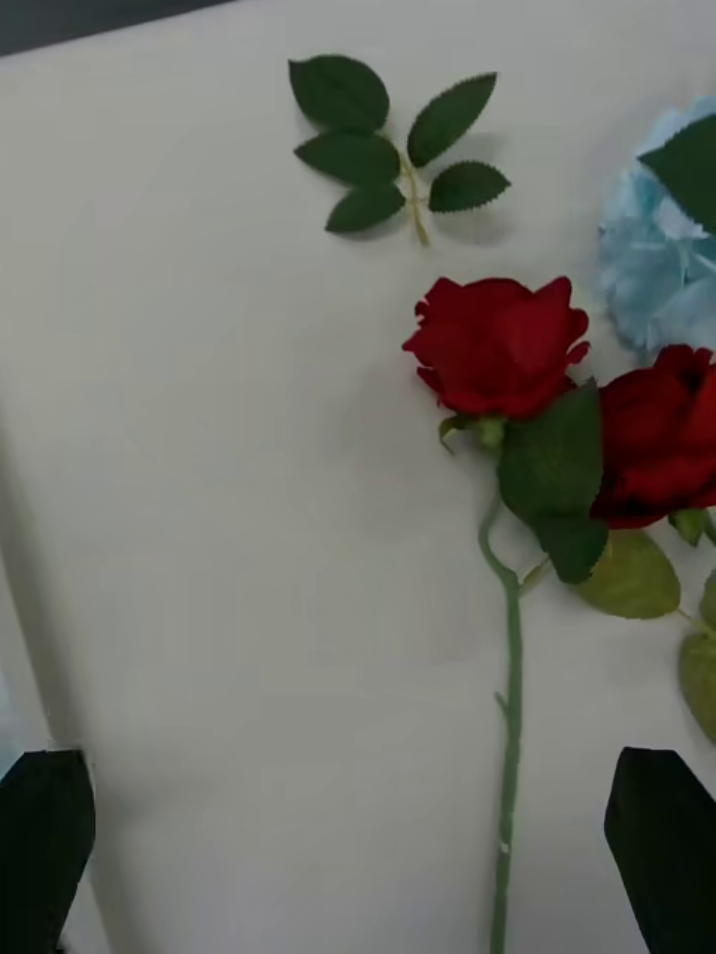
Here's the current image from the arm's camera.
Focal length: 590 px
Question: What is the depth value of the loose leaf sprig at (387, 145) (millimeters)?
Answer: 329 mm

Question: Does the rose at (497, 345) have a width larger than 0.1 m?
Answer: no

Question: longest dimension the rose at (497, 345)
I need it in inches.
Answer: 3 in

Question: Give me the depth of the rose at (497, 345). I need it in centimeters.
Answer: 25 cm

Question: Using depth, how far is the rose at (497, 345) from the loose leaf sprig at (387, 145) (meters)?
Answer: 0.16 m

